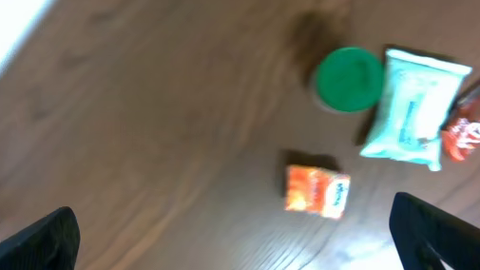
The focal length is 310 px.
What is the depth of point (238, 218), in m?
0.42
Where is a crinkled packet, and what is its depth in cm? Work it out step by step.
Location: (424, 79)
Endpoints: (403, 161), (429, 57)
Apparent size = √((429 − 403)² + (161 − 57)²) = 107 px
Physical size ≈ 12.8 cm
Depth = focal length × physical size ÷ apparent size = 310 × 12.8 ÷ 107 = 37.1 cm
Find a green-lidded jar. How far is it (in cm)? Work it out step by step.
Location: (348, 74)
Endpoints: (347, 48), (347, 112)
Apparent size = 112 − 48 = 64 px
Physical size ≈ 6.5 cm
Depth = focal length × physical size ÷ apparent size = 310 × 6.5 ÷ 64 = 31.5 cm
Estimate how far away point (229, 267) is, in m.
0.42
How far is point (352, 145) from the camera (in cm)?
39.2
